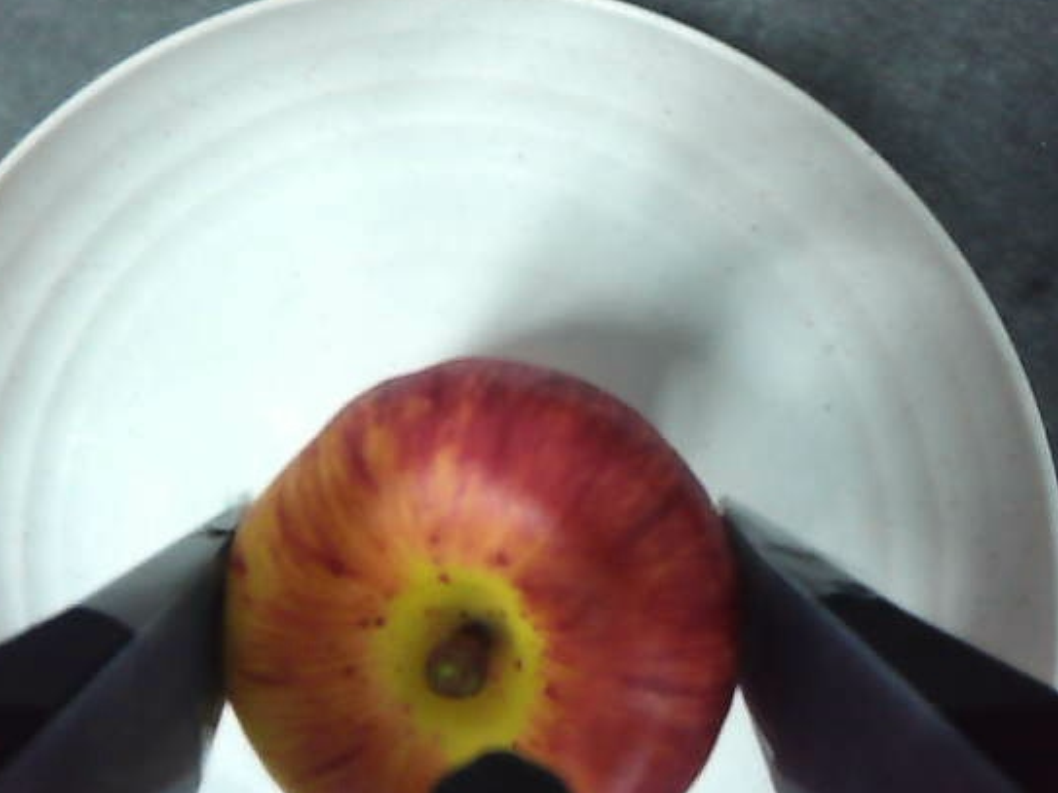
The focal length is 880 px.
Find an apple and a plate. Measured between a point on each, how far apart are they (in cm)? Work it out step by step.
Apple: at (486, 566), depth ≈ 9.6 cm
Plate: at (343, 186), depth ≈ 15.8 cm
Difference in the image plane ≈ 6.0 cm
Depth difference = 15.8 − 9.6 = 6.2 cm
Total distance = √(difference in the image plane² + depth difference²) = √(6.0² + 6.2²) = 8.6 cm
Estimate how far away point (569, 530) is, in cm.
9.6
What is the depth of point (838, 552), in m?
0.16
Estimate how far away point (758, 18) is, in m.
0.16
